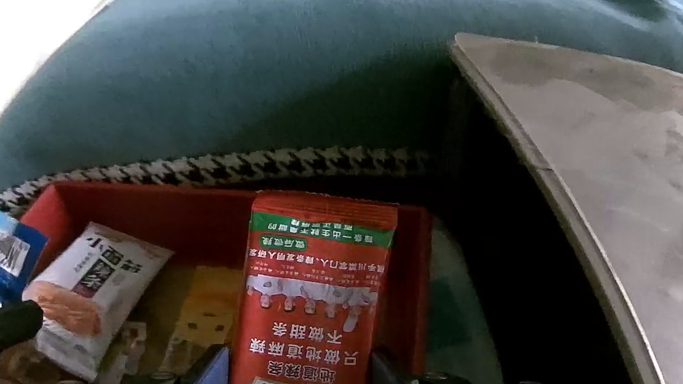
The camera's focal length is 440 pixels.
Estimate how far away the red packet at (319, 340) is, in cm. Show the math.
Actual span ≈ 4.3 cm
Edge pixels: (237, 331), (372, 347)
Apparent span = √((372 − 237)² + (347 − 331)²) = 136 px
Depth = focal length × actual span ÷ apparent span = 440 × 4.3 ÷ 136 = 13.9 cm
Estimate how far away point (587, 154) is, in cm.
15.8
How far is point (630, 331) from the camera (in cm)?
10.5
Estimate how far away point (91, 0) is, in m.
0.35
